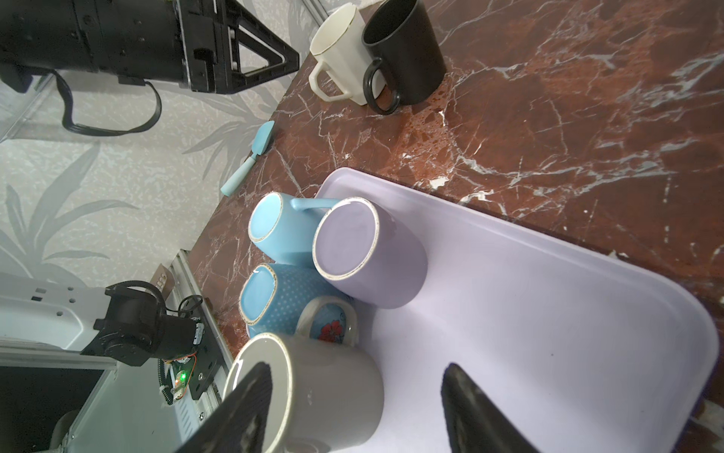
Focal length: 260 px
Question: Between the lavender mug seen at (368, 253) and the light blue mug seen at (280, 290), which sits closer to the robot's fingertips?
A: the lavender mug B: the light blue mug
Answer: A

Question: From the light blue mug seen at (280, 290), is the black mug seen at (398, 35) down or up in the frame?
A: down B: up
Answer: B

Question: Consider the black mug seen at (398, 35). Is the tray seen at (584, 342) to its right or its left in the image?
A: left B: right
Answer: B

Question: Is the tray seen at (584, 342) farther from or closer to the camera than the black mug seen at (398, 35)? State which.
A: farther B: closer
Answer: B

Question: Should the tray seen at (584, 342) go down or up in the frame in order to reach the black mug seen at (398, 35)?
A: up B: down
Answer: A

